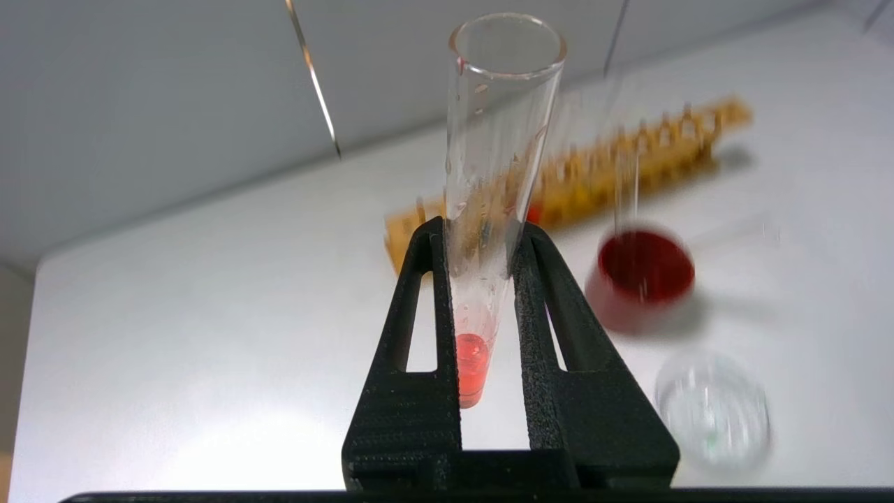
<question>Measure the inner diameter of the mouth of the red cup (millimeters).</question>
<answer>74 mm</answer>
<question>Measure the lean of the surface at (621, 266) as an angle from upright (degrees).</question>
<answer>24°</answer>
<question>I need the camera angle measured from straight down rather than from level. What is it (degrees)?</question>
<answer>32°</answer>
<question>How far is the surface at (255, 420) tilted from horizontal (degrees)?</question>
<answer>0°</answer>
